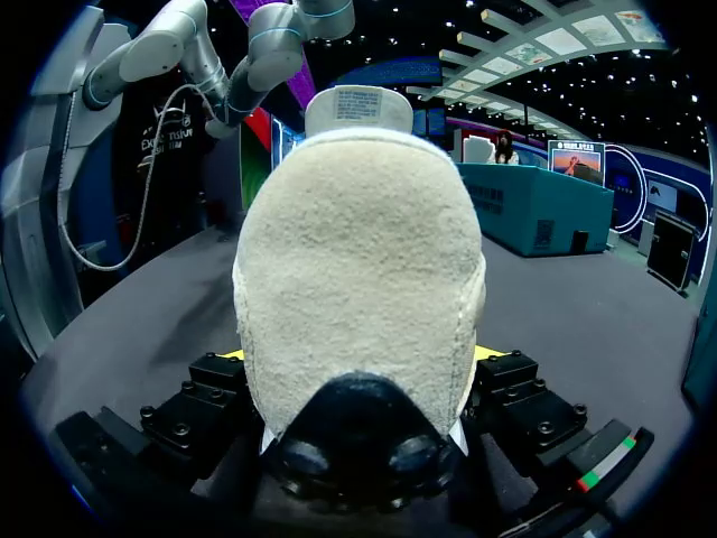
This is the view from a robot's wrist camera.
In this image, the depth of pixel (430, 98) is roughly 615.3 centimeters.
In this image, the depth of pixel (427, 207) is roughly 5.3 centimeters.
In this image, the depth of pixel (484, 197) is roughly 41.7 centimeters.
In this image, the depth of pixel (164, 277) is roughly 24.4 centimeters.
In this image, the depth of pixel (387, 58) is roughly 524.5 centimeters.
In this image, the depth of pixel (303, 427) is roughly 4.5 centimeters.
